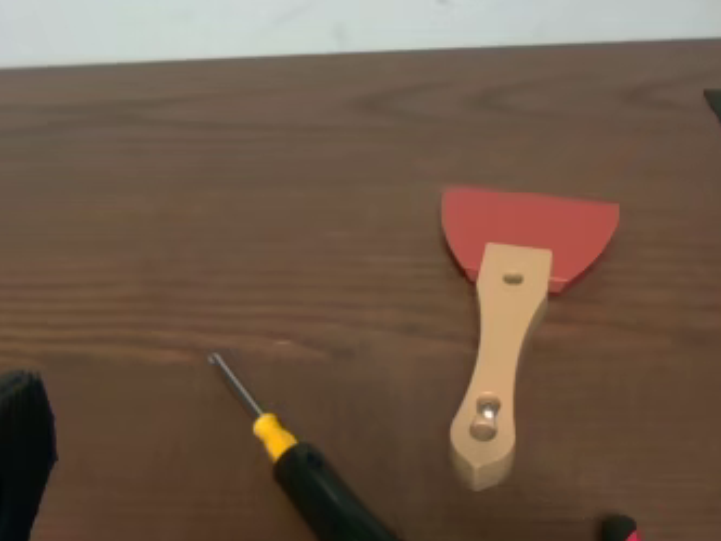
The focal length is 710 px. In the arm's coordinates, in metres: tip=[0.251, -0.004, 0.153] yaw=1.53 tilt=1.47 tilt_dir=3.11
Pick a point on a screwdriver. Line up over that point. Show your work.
Screwdriver: at (343, 522)
Going straight down, the gripper lands: below the picture
Offset right in the picture ≈ -0.025 m
Offset up in the picture ≈ 0.076 m
Picture right, in the arm's axes = (cos(yaw), sin(yaw)) = (cos(1.53), sin(1.53)) = (0.041, 0.999)
Picture up, in the arm's axes = (-sin(yaw), cos(yaw)) = (-0.999, 0.041)
Move = offset right * picture right + offset up * picture up = -0.025 * (0.041, 0.999) + 0.076 * (-0.999, 0.041) = (-0.077, -0.022) m
New position = tip + move = (0.251, -0.004) + (-0.077, -0.022) = (0.174, -0.026) m
Length of the move = sqrt((-0.077)^2 + (-0.022)^2) = 0.080 m
Already lined up (within 0.02 m)? 0.080 >= 0.02, so no
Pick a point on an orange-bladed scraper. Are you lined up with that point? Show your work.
Orange-bladed scraper: at (527, 239)
Going straight down, the gripper lands: below the picture
Offset right in the picture ≈ 0.059 m
Offset up in the picture ≈ 0.228 m
Picture right, in the arm's axes = (cos(yaw), sin(yaw)) = (cos(1.53), sin(1.53)) = (0.041, 0.999)
Picture up, in the arm's axes = (-sin(yaw), cos(yaw)) = (-0.999, 0.041)
Move = offset right * picture right + offset up * picture up = 0.059 * (0.041, 0.999) + 0.228 * (-0.999, 0.041) = (-0.225, 0.068) m
New position = tip + move = (0.251, -0.004) + (-0.225, 0.068) = (0.026, 0.064) m
Length of the move = sqrt((-0.225)^2 + 0.068^2) = 0.235 m
Lined up (within 0.02 m)? 0.235 >= 0.02, so no
